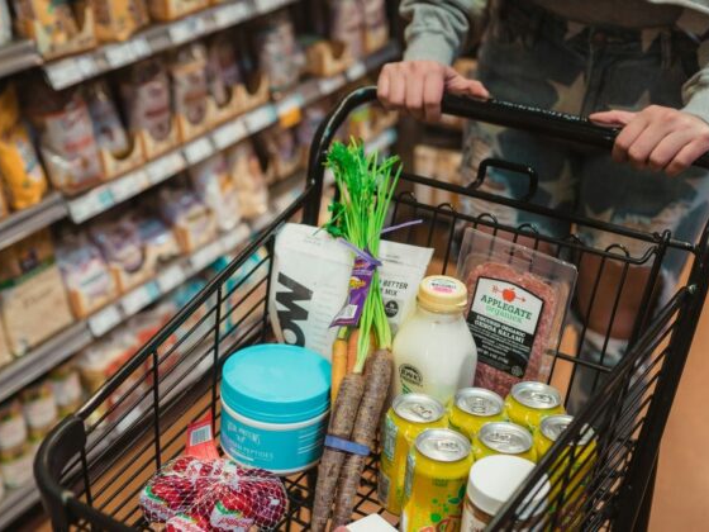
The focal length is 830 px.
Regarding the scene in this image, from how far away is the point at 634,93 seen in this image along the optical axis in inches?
56.1

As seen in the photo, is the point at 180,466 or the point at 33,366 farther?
the point at 33,366

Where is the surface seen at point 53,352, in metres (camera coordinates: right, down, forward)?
(-0.77, 0.22, 2.14)

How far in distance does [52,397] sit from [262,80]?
115 cm

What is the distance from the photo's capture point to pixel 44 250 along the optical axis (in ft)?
6.92

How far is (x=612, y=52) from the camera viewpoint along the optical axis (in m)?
1.41

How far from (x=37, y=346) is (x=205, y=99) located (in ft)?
2.78

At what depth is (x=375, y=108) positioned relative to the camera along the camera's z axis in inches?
135

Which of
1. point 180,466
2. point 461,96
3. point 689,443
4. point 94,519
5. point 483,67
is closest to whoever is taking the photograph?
point 94,519

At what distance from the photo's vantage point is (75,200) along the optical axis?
2.09m

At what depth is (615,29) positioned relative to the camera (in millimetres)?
1383

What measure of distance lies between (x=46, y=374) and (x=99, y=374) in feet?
0.47

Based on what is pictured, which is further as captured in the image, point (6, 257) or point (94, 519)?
point (6, 257)

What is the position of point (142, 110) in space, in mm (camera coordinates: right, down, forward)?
(-580, -424, 2281)

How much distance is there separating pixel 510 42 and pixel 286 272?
0.64m

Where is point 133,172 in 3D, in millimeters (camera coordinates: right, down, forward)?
(-594, -250, 2242)

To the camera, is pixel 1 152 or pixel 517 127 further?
pixel 1 152

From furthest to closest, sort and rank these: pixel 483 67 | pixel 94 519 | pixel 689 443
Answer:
pixel 689 443, pixel 483 67, pixel 94 519

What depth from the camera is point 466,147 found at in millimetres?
1663

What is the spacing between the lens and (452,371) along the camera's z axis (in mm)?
1093

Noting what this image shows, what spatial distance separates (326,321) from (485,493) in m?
0.40

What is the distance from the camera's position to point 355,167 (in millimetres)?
1218

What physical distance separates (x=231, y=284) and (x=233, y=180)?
340 millimetres
